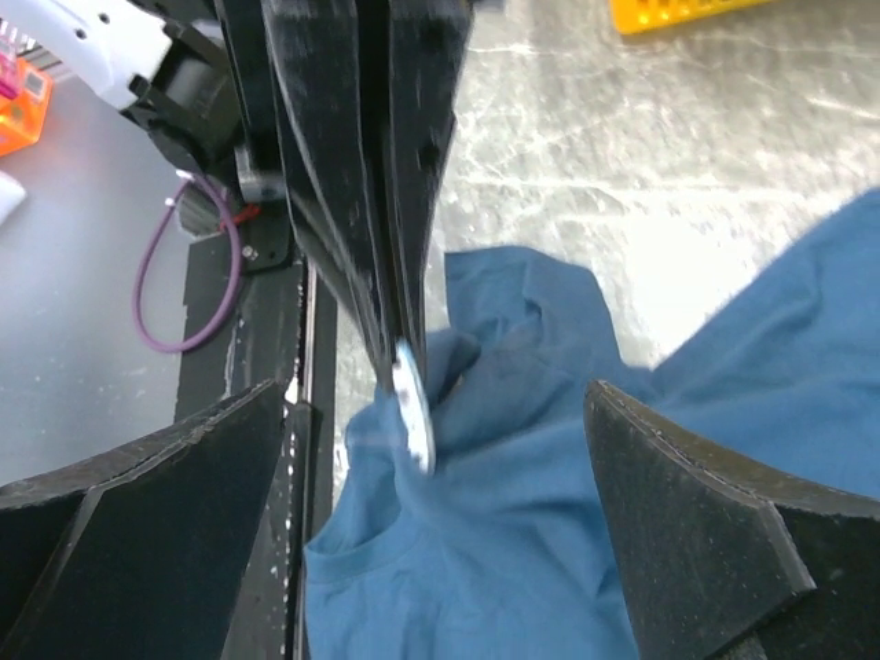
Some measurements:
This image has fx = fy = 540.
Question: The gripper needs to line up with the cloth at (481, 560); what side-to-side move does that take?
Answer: My estimate is 24 mm right.

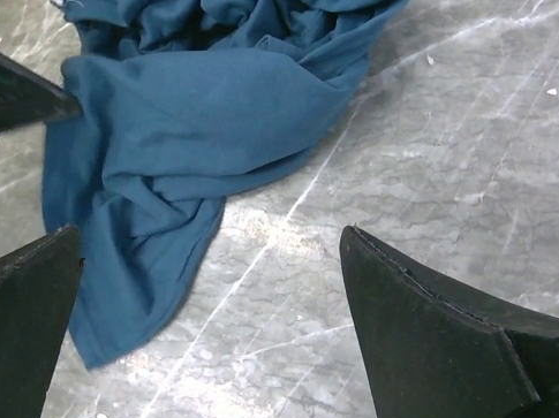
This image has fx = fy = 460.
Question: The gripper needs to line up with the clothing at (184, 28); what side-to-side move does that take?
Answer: My estimate is 28 mm left.

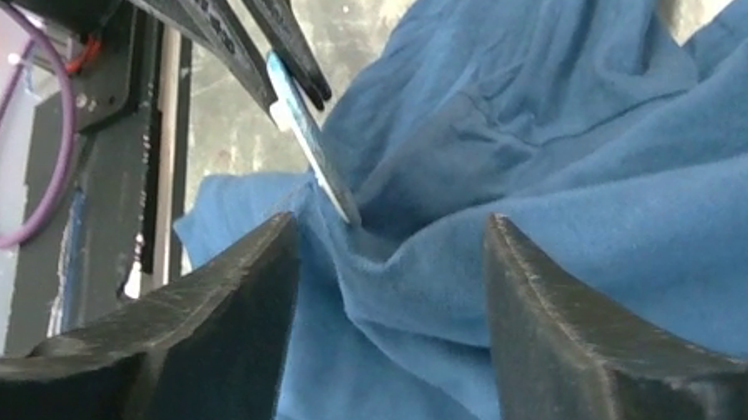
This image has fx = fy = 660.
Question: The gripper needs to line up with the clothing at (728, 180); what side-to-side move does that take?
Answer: My estimate is 92 mm right.

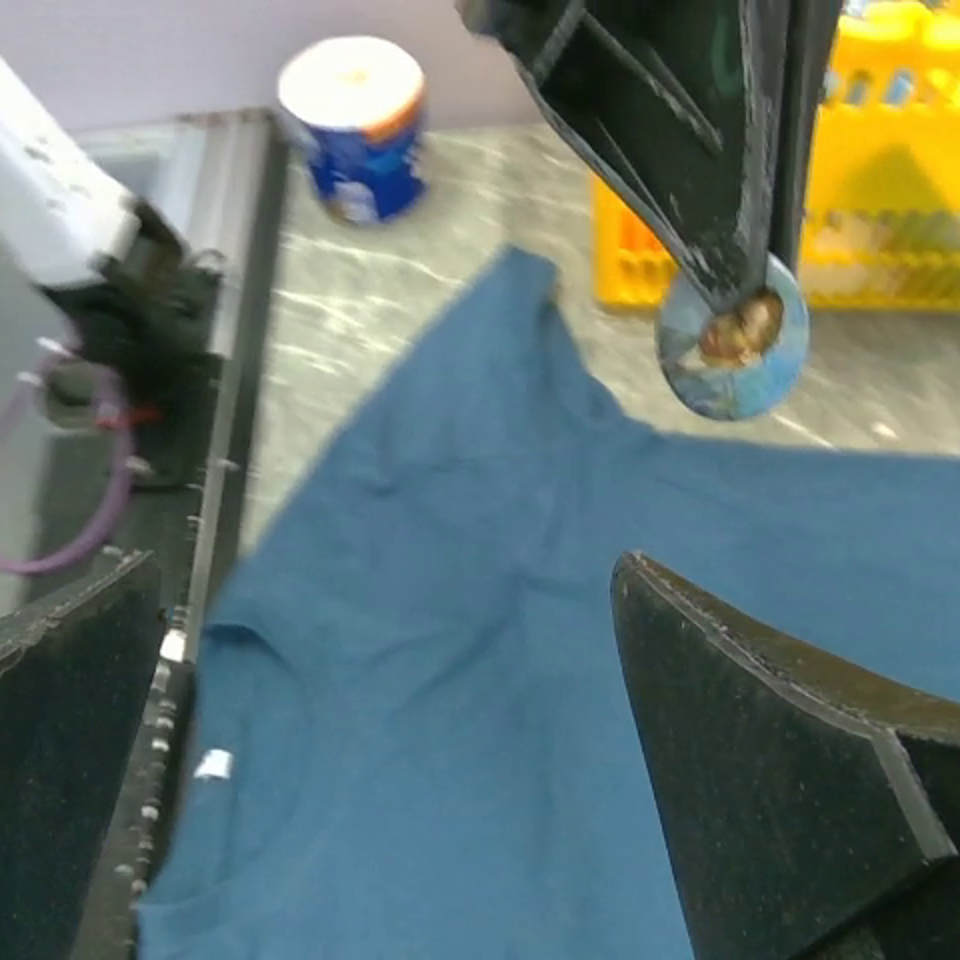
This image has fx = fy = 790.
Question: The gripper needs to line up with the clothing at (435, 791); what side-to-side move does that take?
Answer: My estimate is 17 mm right.

